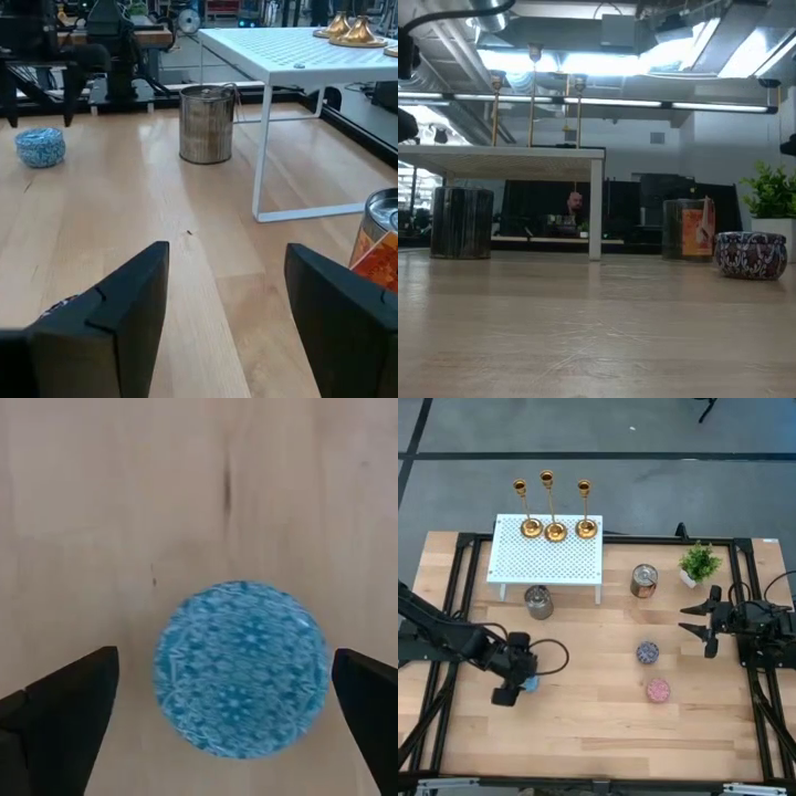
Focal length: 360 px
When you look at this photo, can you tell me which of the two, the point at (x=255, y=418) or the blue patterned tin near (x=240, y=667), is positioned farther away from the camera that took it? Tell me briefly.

Probably the point at (x=255, y=418).

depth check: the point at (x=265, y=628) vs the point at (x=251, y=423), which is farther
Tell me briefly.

The more distant is the point at (x=251, y=423).

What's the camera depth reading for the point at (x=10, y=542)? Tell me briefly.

I'd estimate 16.8 cm.

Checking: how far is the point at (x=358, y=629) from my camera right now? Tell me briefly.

I'd say 17.1 cm.

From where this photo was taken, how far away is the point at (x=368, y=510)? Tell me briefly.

17.4 cm, roughly.

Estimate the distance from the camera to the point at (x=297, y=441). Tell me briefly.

Approximately 17.4 cm.

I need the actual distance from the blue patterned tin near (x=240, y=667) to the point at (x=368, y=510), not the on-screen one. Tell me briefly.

Estimated: 10.5 cm.

